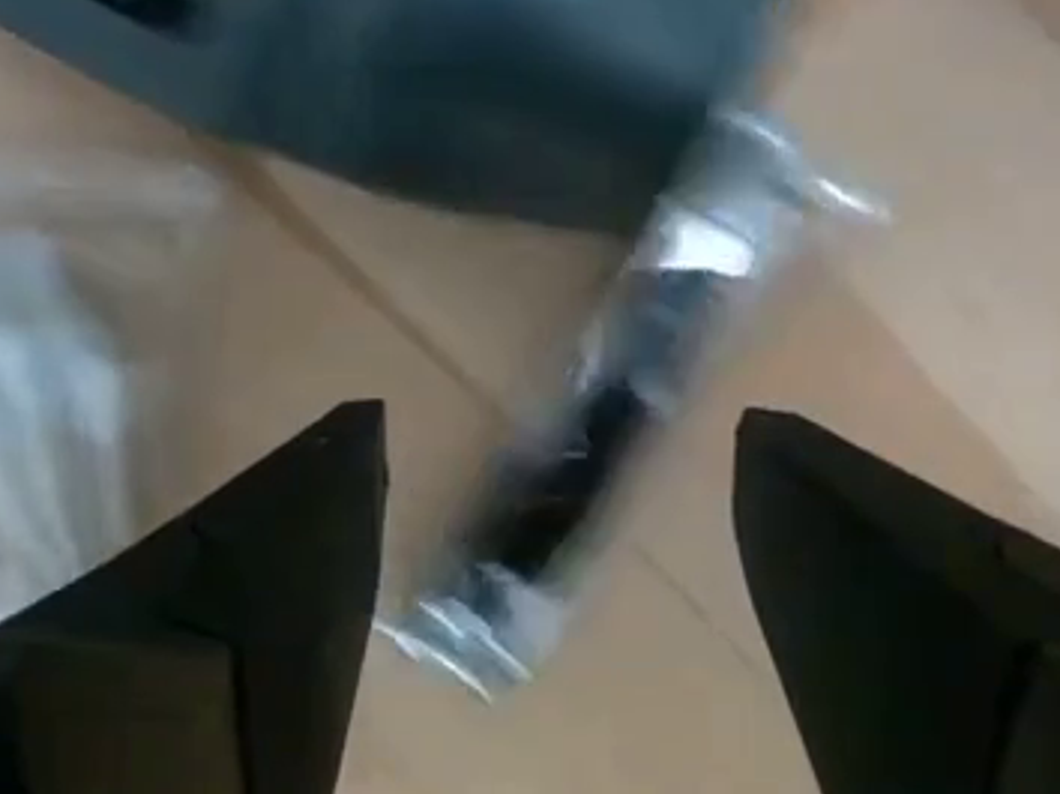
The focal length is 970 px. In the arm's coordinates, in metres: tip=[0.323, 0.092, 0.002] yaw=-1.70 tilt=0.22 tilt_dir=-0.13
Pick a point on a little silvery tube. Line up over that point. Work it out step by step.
Little silvery tube: pixel (609, 423)
Where the gripper would land: (555, 397)
Gap right in the picture ≈ 0.007 m
Gap up in the picture ≈ -0.003 m
Picture right, in the arm's axes = (cos(yaw), sin(yaw)) = (cos(-1.70), sin(-1.70)) = (-0.129, -0.992)
Picture up, in the arm's axes = (-sin(yaw), cos(yaw)) = (0.992, -0.129)
Move = gap right × picture right + gap up × picture up = 0.007 × (-0.129, -0.992) + (-0.003) × (0.992, -0.129) = (-0.004, -0.007) m
Goal = tip + move = (0.323, 0.092) + (-0.004, -0.007) = (0.319, 0.085) m
Distance to move = √((-0.004)² + (-0.007)²) = 0.008 m
Lined up before moving (within 0.02 m)? 0.008 < 0.02, so yes
